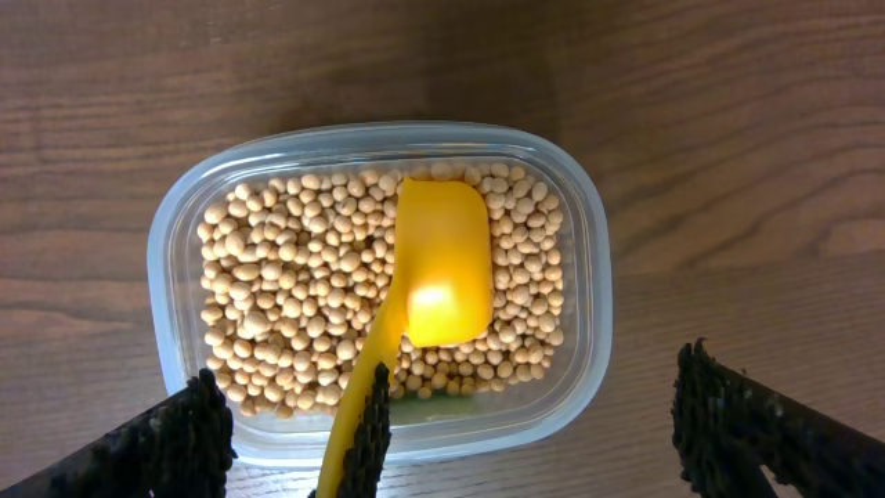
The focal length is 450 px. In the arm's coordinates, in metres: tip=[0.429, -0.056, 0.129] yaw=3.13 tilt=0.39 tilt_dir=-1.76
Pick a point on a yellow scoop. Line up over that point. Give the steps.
Yellow scoop: at (443, 263)
Where the gripper would land: (425, 338)
Gap right in the image ~ 0.006 m
Gap up in the image ~ 0.027 m
Image right, in the arm's axes = (cos(yaw), sin(yaw)) = (cos(3.13), sin(3.13)) = (-1.000, 0.012)
Image up, in the arm's axes = (-sin(yaw), cos(yaw)) = (-0.012, -1.000)
Move = gap right * image right + gap up * image up = 0.006 * (-1.000, 0.012) + 0.027 * (-0.012, -1.000) = (-0.006, -0.027) m
Target = tip + move = (0.429, -0.056) + (-0.006, -0.027) = (0.423, -0.083) m
Distance to move = sqrt((-0.006)**2 + (-0.027)**2) = 0.028 m
Lined up before the move (within 0.02 m)? 0.028 >= 0.02, so no
